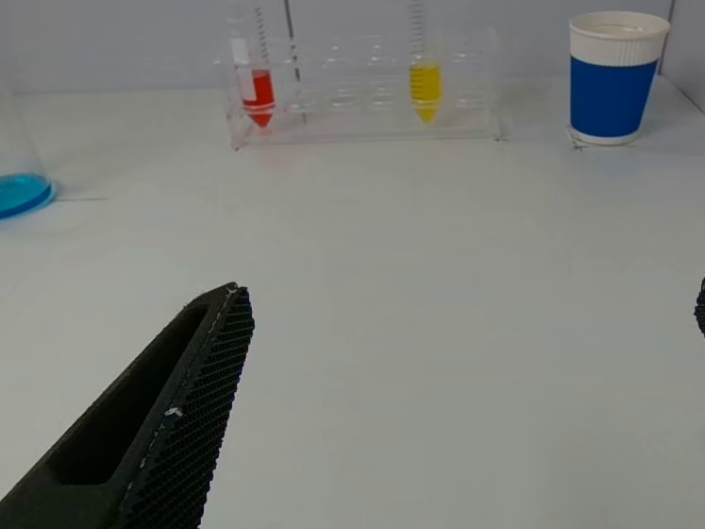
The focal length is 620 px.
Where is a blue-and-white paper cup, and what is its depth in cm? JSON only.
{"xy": [617, 39], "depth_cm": 45.6}
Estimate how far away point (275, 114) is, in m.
0.545
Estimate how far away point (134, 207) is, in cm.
46.3
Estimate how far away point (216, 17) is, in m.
0.636
